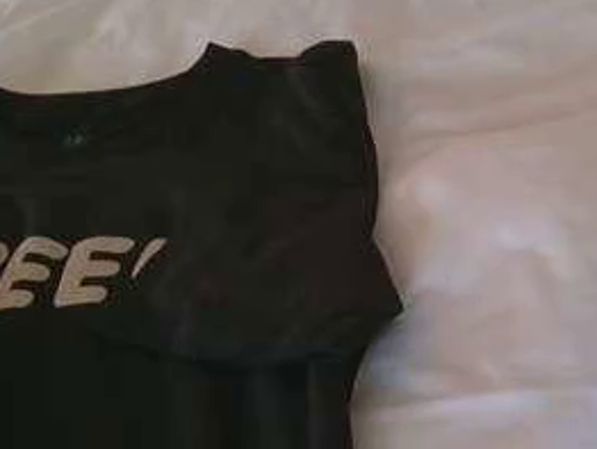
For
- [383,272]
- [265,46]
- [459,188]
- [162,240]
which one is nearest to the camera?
[383,272]

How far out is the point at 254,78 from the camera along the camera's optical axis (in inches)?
25.21

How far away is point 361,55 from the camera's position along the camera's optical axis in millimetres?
636

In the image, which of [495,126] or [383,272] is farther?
[495,126]

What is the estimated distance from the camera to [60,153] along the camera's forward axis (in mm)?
646

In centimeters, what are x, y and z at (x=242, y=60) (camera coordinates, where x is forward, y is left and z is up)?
(65.3, 3.7, 11.4)

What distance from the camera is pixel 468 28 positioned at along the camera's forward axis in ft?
2.028

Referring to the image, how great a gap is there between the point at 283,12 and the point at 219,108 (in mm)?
134

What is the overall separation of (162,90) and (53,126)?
8.4 cm

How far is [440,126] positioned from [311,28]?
0.601 feet

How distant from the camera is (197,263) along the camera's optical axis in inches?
19.50

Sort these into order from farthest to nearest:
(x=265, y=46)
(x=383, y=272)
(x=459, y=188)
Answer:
(x=265, y=46)
(x=459, y=188)
(x=383, y=272)

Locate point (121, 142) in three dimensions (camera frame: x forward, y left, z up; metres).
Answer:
(0.637, 0.116, 0.054)

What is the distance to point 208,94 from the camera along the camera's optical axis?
638 mm

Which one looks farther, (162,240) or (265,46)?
(265,46)

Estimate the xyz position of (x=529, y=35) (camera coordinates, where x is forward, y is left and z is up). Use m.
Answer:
(0.587, -0.153, 0.125)

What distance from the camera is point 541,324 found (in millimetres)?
383

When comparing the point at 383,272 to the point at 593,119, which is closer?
the point at 383,272

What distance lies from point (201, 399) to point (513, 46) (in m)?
0.317

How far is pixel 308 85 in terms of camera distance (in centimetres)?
57.1

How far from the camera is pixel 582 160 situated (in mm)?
459

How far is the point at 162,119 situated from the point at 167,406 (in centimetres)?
27.3

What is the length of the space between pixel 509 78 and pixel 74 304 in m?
0.289
